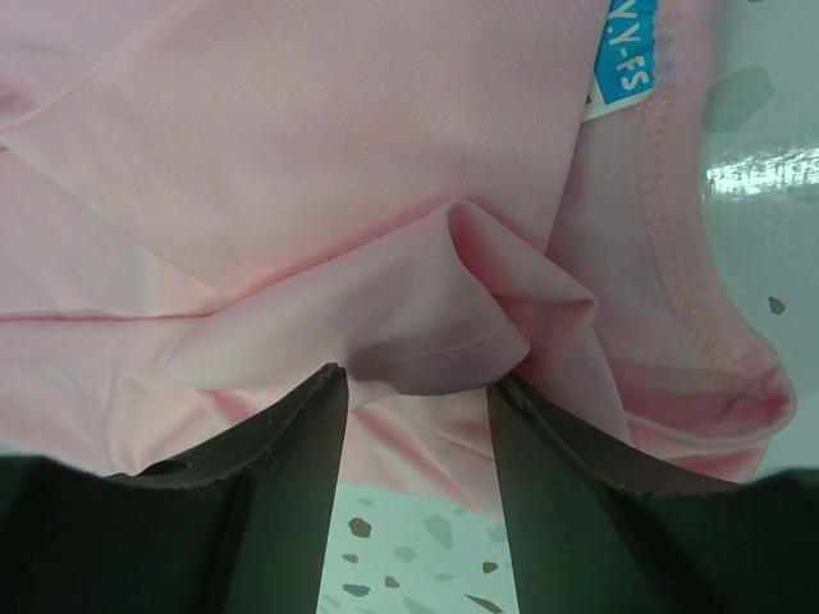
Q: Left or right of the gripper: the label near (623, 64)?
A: right
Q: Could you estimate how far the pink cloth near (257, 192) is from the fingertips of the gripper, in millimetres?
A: 71
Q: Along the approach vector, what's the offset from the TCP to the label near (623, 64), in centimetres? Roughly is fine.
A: 3
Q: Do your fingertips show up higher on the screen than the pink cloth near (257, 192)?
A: no
